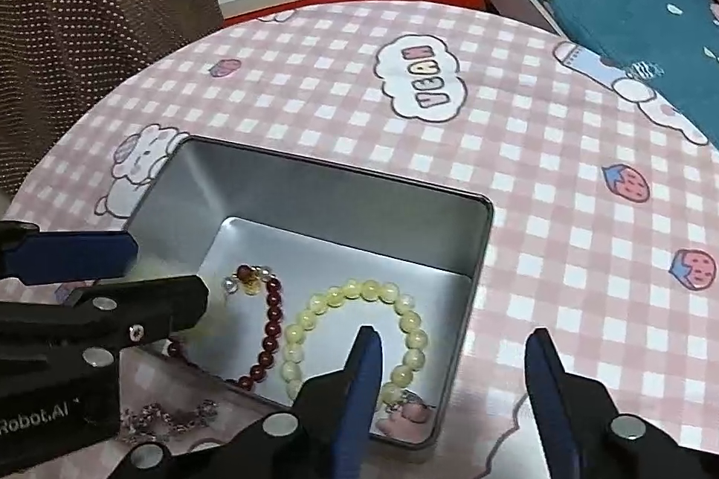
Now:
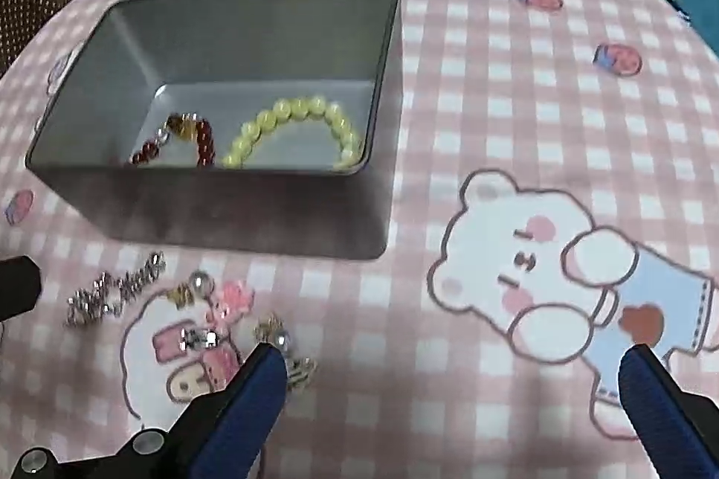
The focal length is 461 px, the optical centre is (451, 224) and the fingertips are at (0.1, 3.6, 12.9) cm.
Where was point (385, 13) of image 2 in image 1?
[476, 233]
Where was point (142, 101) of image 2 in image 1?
[209, 232]
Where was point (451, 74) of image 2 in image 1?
[527, 274]
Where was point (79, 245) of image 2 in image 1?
[130, 362]
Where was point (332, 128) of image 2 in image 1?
[401, 319]
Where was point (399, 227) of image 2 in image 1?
[450, 435]
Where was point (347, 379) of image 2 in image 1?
out of view
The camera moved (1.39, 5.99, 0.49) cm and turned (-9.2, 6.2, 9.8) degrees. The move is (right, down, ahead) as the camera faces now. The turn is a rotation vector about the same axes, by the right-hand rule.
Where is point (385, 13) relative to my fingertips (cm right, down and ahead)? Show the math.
In image 1: (476, 233)
Lens distortion: too large to triangulate
Estimated depth: about 17.8 cm
Right of the camera: about -2.8 cm
Down from the camera: about -8.9 cm
From the fingertips = (right, down, depth) - fingertips = (-2.8, -8.9, 17.8) - (0.1, 3.6, 12.9) = (-2.9, -12.5, 4.9) cm
If I closed now, would that point be between the fingertips? no
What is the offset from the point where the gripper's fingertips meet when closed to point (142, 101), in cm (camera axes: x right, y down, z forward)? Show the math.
In image 1: (209, 232)
Lens distortion: too large to triangulate
Estimated depth: about 20.0 cm
Right of the camera: about -16.6 cm
Down from the camera: about -6.6 cm
From the fingertips = (right, down, depth) - fingertips = (-16.6, -6.6, 20.0) - (0.1, 3.6, 12.9) = (-16.7, -10.2, 7.1) cm
If I closed now, would that point be between the fingertips? no
